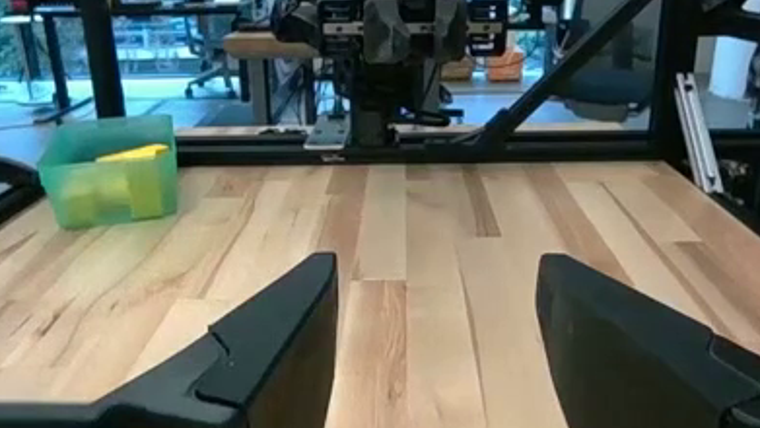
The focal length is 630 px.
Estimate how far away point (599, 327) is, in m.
0.08
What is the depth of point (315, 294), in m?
0.09
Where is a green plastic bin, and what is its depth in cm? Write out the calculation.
Location: (100, 191)
Edge pixels: (41, 179), (176, 165)
Apparent size = sqrt((176 - 41)**2 + (179 - 165)**2) = 136 px
True size ~ 11.5 cm
Depth = focal length * true size / apparent size = 630 * 11.5 / 136 = 53.3 cm
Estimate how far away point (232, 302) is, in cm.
42.9
